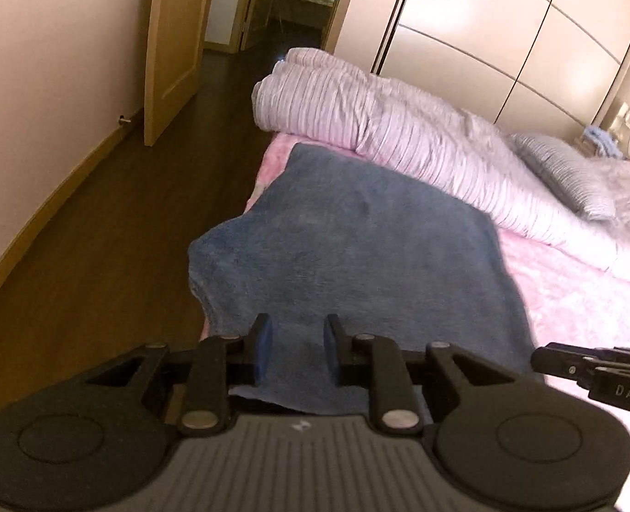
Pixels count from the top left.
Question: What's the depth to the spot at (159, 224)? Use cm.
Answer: around 115.9 centimeters

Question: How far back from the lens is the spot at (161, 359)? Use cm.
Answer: around 8.4 centimeters

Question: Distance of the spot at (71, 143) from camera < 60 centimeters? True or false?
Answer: false

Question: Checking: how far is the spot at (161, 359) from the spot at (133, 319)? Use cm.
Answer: around 97.2 centimeters

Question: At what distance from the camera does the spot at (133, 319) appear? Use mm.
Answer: around 910 millimeters

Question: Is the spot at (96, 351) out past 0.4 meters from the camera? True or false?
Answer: true

